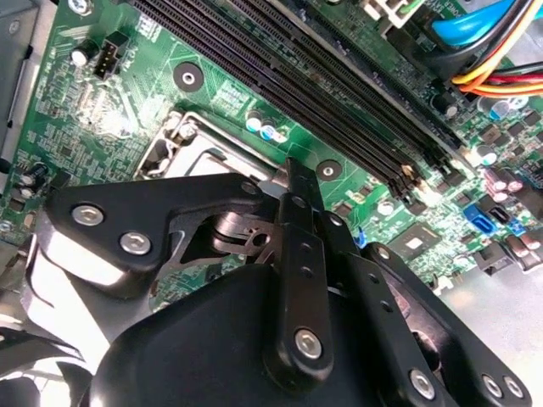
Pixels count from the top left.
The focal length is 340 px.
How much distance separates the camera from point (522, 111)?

Point (522, 111) sits about 5.6 inches away.

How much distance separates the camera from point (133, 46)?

Point (133, 46) sits about 5.0 inches away.

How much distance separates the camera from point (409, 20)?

Point (409, 20) sits about 4.3 inches away.

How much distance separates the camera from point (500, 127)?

Point (500, 127) sits about 5.8 inches away.

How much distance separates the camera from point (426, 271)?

Point (426, 271) sits about 8.2 inches away.

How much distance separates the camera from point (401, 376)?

Point (401, 376) sits about 2.6 inches away.

